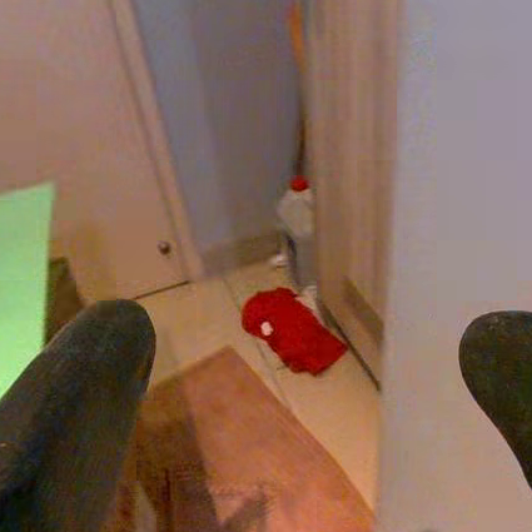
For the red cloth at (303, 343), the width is 0.117 meters.
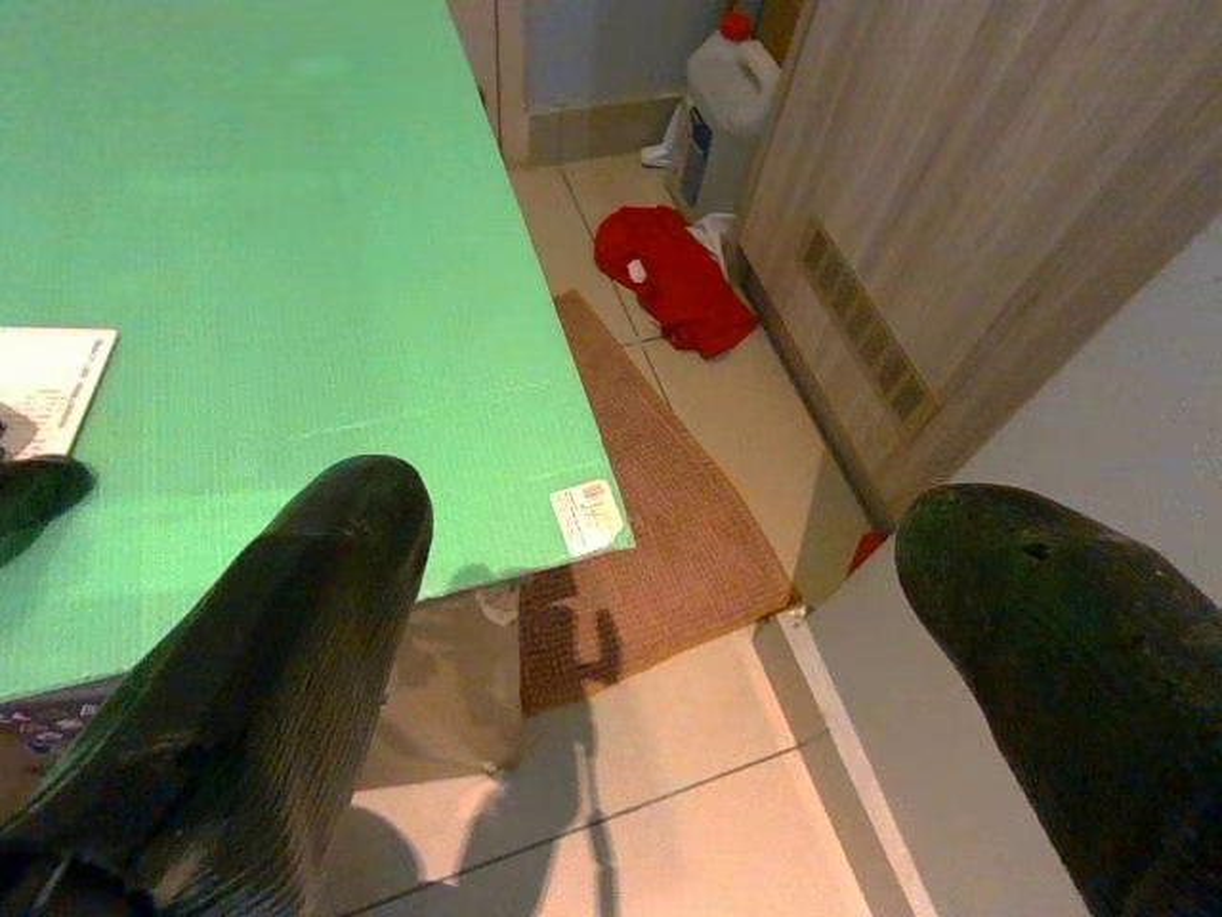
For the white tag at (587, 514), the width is 0.024 meters.
